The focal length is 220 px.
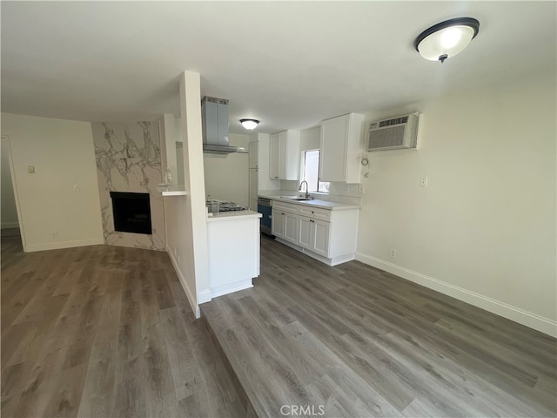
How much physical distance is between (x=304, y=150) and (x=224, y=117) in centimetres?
234

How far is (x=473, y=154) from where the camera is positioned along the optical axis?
2.36 metres

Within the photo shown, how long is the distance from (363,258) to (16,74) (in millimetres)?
4564

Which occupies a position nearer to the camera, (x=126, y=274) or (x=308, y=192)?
(x=126, y=274)

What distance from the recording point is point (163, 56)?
1729 mm

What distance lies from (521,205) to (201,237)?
10.1 ft

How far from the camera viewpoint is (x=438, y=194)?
2650mm

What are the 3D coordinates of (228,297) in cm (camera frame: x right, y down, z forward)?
(-56, 99, 250)

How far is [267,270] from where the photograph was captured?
320 cm

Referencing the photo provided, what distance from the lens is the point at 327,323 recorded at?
208 centimetres

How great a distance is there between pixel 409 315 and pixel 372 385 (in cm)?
101

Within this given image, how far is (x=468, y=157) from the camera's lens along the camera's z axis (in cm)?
239

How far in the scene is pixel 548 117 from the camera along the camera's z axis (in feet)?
6.31

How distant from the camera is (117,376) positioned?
161cm

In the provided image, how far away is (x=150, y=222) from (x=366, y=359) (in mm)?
4087

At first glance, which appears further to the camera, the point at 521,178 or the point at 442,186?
the point at 442,186

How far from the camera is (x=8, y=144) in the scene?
3.67 meters

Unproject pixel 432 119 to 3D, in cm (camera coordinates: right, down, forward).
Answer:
(184, -107, 266)

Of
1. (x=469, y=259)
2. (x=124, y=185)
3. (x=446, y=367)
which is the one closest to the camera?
(x=446, y=367)

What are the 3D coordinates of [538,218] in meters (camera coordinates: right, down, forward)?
(2.35, 0.08, 2.01)

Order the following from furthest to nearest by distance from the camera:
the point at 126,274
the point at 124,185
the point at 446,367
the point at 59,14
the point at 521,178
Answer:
1. the point at 124,185
2. the point at 126,274
3. the point at 521,178
4. the point at 446,367
5. the point at 59,14

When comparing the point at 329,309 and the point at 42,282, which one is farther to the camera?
the point at 42,282

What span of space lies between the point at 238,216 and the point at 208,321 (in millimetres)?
1073
